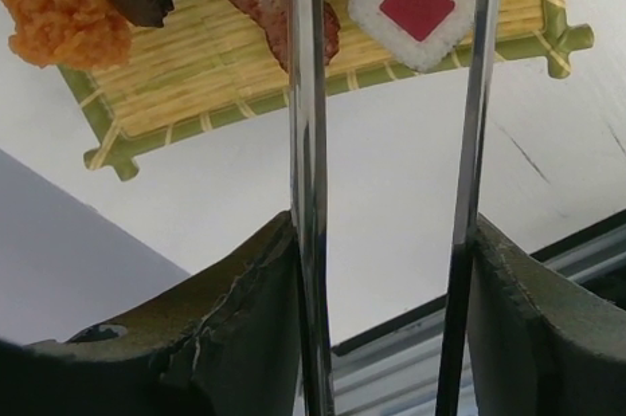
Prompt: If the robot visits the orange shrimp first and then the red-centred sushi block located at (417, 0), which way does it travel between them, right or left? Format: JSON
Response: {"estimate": "right"}

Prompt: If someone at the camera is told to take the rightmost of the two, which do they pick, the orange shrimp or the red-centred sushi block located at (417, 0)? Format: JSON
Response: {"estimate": "the red-centred sushi block"}

